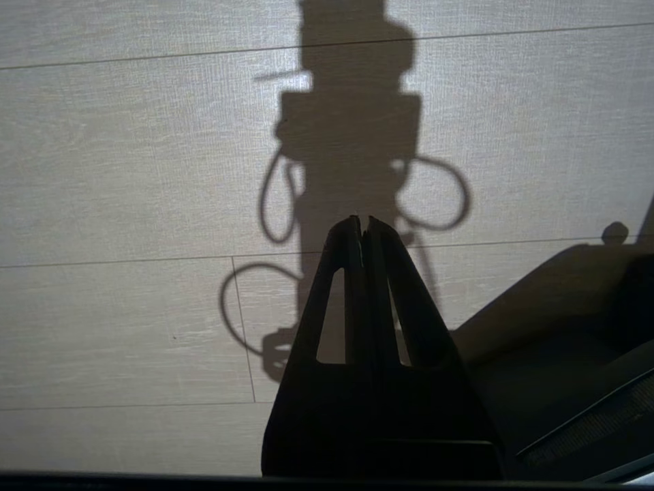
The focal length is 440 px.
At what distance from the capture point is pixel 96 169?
0.430 metres

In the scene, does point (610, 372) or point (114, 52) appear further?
point (114, 52)

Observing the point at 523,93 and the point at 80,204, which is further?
the point at 80,204

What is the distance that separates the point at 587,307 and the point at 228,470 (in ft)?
1.588

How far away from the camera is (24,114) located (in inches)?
16.24

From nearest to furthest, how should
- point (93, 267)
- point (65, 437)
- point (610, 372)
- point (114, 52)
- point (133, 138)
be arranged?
point (610, 372) < point (114, 52) < point (133, 138) < point (93, 267) < point (65, 437)

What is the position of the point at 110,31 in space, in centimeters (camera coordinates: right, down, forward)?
(-18.9, -18.6, 38.5)

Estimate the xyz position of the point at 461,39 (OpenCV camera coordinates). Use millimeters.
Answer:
(116, -177, 385)

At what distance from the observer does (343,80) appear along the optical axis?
39.8 centimetres

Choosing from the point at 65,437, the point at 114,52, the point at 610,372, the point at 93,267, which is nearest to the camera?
the point at 610,372

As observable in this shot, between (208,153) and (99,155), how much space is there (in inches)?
4.19

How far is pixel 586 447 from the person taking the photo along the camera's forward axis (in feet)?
0.929

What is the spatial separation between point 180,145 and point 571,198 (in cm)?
38.1

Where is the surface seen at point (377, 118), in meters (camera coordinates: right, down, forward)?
(0.046, -0.116, 0.410)

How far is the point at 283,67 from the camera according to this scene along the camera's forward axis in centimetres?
39.5

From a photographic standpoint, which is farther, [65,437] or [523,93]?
[65,437]

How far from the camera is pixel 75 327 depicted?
50.0 centimetres

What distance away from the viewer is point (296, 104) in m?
0.406

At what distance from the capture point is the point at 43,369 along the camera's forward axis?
525mm

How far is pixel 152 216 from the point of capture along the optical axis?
44.7 cm

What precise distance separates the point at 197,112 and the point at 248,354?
0.268m

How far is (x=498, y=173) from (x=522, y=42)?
0.376 ft

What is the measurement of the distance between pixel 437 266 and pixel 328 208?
13.0 centimetres
